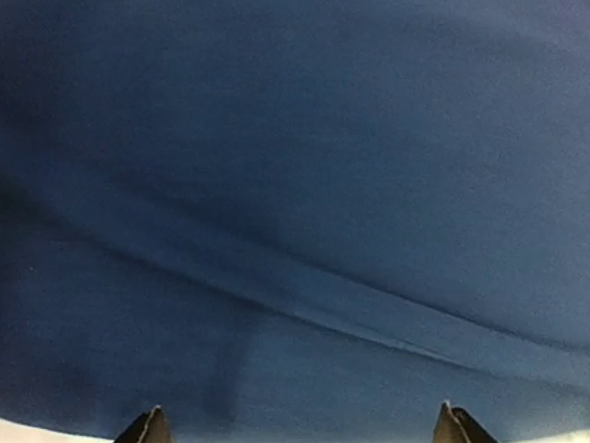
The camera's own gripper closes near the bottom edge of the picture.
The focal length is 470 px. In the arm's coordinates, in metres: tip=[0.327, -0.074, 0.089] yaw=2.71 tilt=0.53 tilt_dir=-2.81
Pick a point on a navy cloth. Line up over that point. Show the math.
Navy cloth: pixel (312, 142)
Where the gripper would land: (217, 324)
Error right in the picture: about 0.038 m
Error up in the picture: about 0.066 m
Picture right, in the arm's axes = (cos(yaw), sin(yaw)) = (cos(2.71), sin(2.71)) = (-0.908, 0.418)
Picture up, in the arm's axes = (-sin(yaw), cos(yaw)) = (-0.418, -0.908)
Move = error right * picture right + error up * picture up = 0.038 * (-0.908, 0.418) + 0.066 * (-0.418, -0.908) = (-0.062, -0.044) m
New position = tip + move = (0.327, -0.074) + (-0.062, -0.044) = (0.265, -0.118) m
Length of the move = sqrt((-0.062)^2 + (-0.044)^2) = 0.076 m
Lined up before moving (within 0.02 m)? 0.076 >= 0.02, so no
